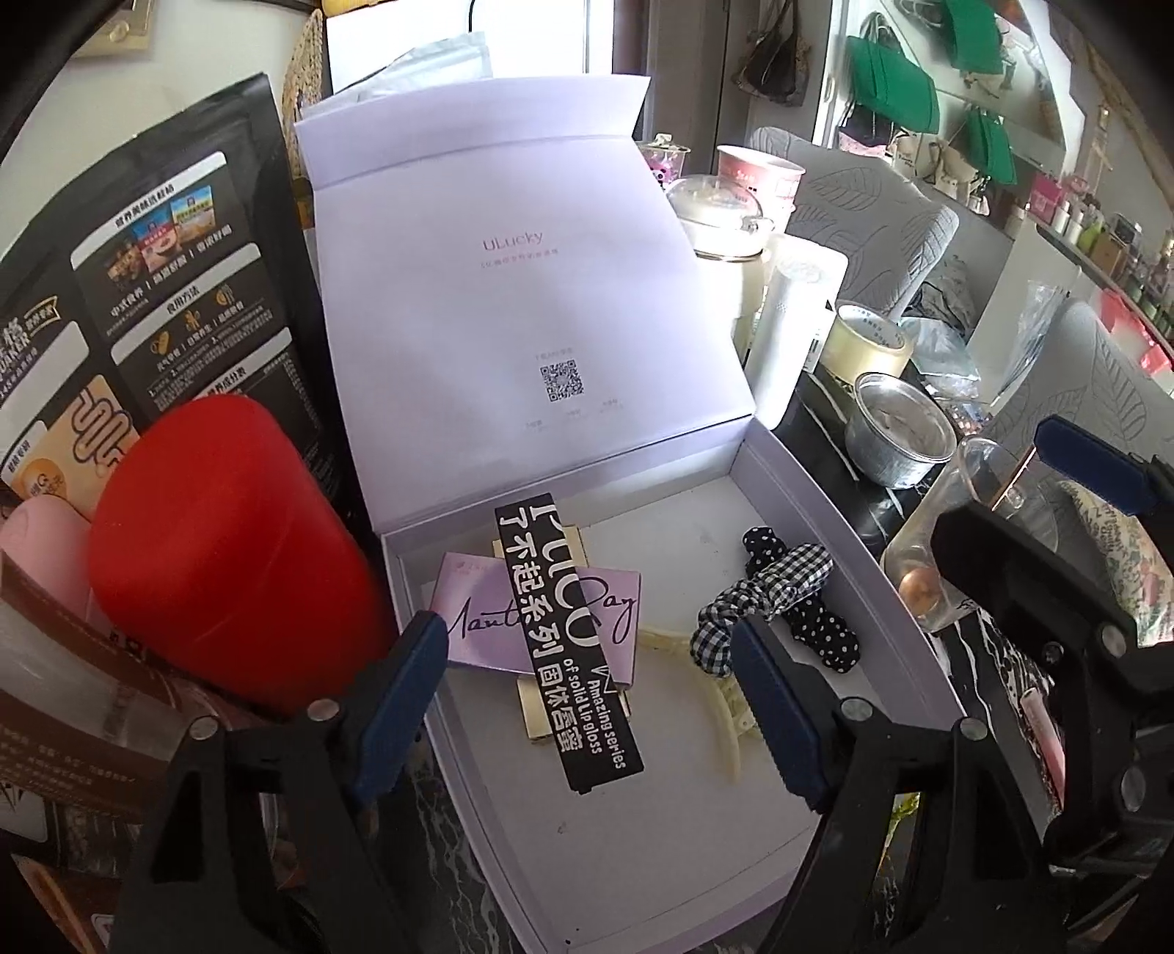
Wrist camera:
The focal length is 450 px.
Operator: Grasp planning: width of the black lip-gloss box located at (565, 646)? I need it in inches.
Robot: Something like 1.0 in.
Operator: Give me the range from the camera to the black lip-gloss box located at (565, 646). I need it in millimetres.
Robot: Around 154 mm.
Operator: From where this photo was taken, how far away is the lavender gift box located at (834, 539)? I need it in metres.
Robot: Estimated at 0.221 m.
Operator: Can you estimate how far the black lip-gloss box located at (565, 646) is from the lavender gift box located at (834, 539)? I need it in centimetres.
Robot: Estimated: 16.2 cm.
